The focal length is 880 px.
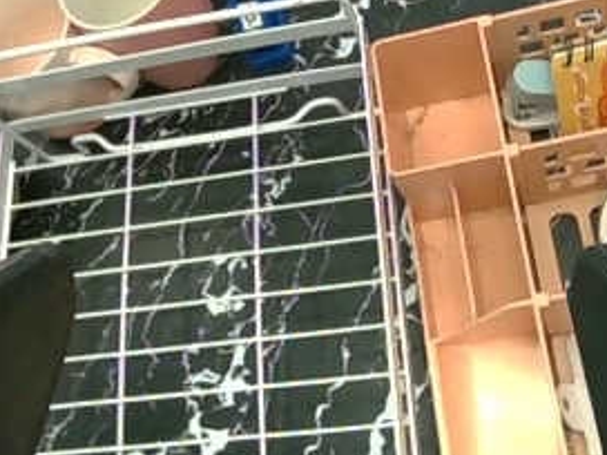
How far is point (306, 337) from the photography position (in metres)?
0.541

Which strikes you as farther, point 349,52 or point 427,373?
point 349,52

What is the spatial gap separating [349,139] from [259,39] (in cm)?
10.6

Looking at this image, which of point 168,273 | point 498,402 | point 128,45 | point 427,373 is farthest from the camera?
point 168,273

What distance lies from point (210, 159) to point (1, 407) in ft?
1.588

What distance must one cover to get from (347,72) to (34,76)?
7.37 inches

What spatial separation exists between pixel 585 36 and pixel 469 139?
107 millimetres

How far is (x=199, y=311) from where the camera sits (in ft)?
1.865

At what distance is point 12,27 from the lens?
60.5cm

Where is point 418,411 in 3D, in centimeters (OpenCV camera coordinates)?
(6.6, 10.4, 50.5)

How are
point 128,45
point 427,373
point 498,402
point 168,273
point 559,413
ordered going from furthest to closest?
point 168,273 → point 128,45 → point 427,373 → point 498,402 → point 559,413

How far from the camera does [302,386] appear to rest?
533 mm

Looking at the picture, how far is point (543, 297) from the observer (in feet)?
1.366

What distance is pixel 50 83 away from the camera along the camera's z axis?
541mm

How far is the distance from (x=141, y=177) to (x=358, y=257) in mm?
168

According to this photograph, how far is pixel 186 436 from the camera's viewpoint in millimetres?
545

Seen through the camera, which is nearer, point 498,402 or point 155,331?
point 498,402

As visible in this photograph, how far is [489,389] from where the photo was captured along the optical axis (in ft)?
1.565

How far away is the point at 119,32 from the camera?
0.479 m

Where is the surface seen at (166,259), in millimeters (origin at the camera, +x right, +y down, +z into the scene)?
(-89, 20, 588)

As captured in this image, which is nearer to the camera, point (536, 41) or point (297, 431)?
point (536, 41)

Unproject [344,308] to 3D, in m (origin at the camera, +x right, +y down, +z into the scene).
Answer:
(0.026, 0.049, 0.539)

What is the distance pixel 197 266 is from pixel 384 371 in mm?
143
